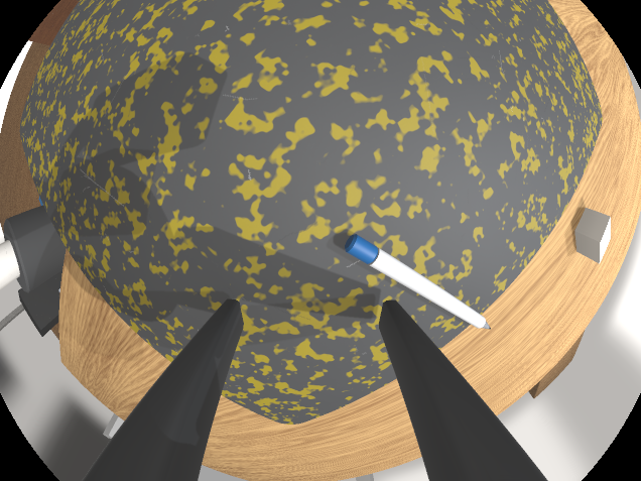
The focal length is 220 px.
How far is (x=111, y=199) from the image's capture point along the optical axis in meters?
0.077

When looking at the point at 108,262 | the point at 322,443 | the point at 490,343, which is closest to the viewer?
the point at 108,262

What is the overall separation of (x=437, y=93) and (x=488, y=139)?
34mm

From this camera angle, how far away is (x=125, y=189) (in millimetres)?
77

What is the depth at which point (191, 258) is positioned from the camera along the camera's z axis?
90 millimetres

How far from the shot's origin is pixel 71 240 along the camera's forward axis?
82 mm

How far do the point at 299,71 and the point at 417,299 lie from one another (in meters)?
0.115

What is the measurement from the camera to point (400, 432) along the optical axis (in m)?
0.165

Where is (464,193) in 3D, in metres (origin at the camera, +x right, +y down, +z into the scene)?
(0.065, -0.022, 0.084)

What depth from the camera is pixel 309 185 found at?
8.2cm

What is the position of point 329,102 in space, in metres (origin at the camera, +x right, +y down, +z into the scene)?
(0.003, -0.052, 0.071)

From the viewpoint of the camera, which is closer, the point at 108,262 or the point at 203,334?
the point at 203,334

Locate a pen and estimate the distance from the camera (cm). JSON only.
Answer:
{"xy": [411, 279], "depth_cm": 8.7}

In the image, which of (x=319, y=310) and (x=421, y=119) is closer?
(x=421, y=119)

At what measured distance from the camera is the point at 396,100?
7.1 centimetres

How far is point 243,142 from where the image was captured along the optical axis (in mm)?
75

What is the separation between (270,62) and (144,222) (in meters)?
0.091

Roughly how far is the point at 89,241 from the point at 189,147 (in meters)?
0.100
